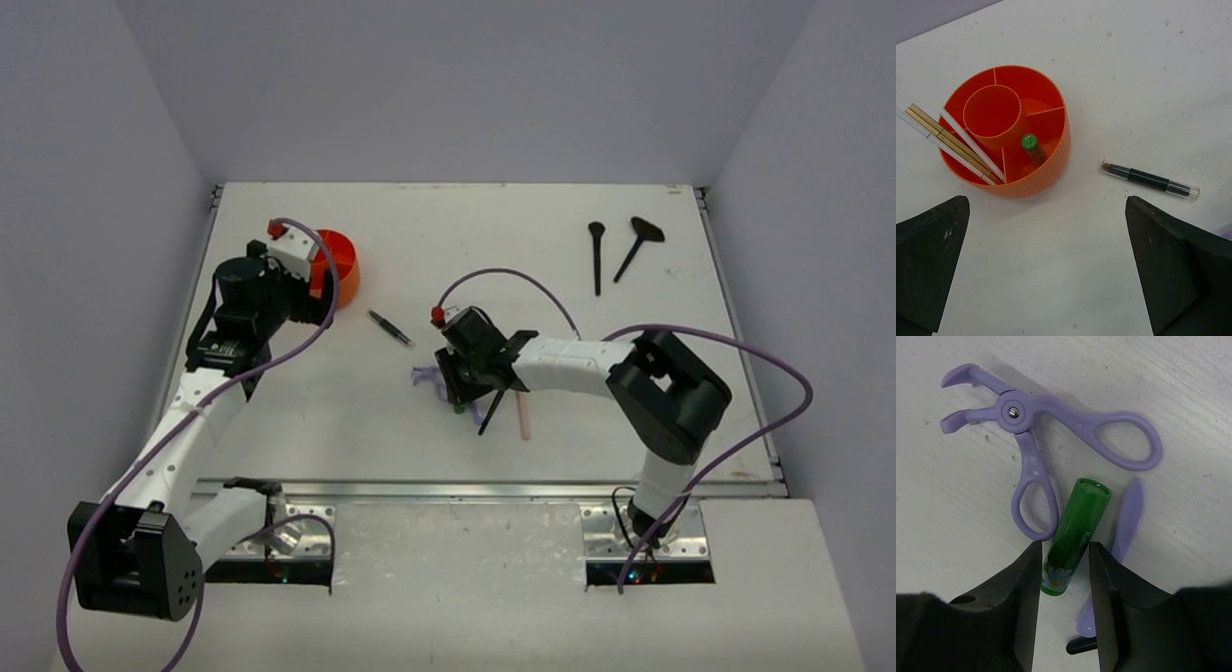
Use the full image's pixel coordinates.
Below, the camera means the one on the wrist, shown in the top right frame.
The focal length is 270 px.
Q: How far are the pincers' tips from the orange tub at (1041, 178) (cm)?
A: 14.2 centimetres
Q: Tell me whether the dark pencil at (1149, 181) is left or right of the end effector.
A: right
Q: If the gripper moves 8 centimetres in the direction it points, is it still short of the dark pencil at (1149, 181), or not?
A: yep
